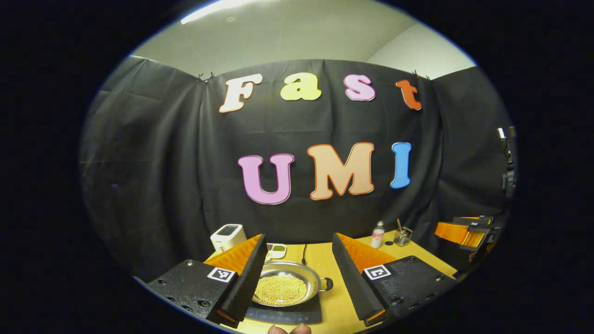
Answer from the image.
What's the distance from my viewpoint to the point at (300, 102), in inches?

29.1in

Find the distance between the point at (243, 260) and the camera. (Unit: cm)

8.9cm

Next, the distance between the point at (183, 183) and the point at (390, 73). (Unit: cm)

158.3cm

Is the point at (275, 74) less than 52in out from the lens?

Yes

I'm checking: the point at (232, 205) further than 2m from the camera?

No

